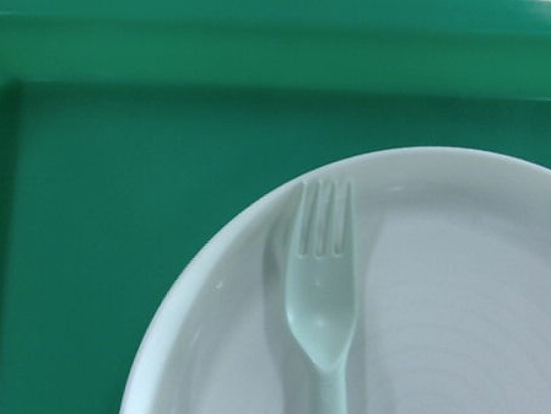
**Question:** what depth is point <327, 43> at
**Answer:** About 17.1 centimeters.

